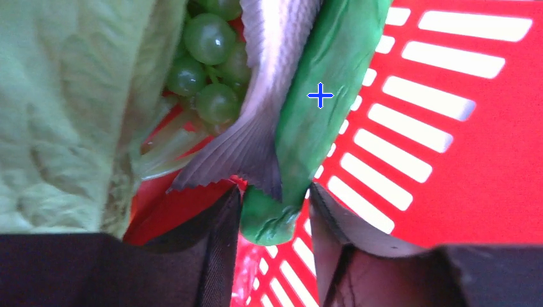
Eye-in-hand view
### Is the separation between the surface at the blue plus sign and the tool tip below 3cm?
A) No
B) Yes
A

